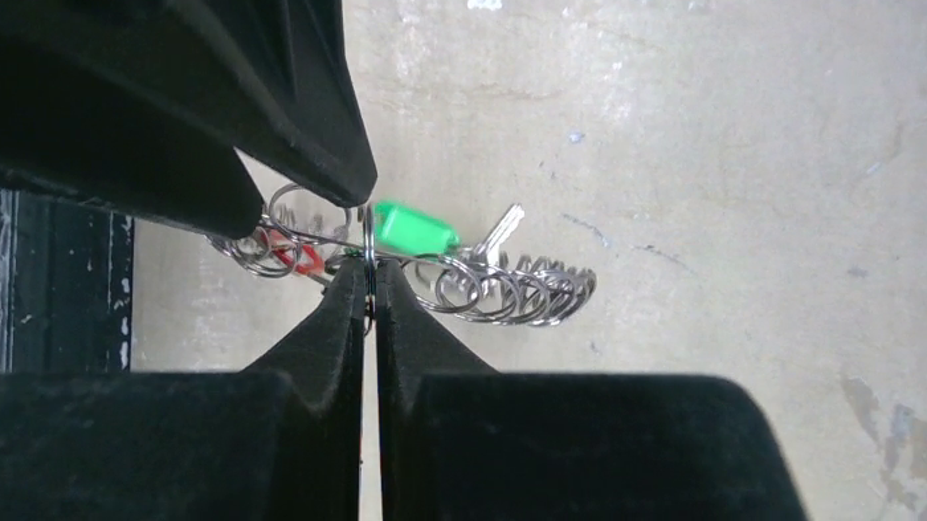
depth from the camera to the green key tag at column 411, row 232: 10.9 in
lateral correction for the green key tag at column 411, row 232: right by 0.7 in
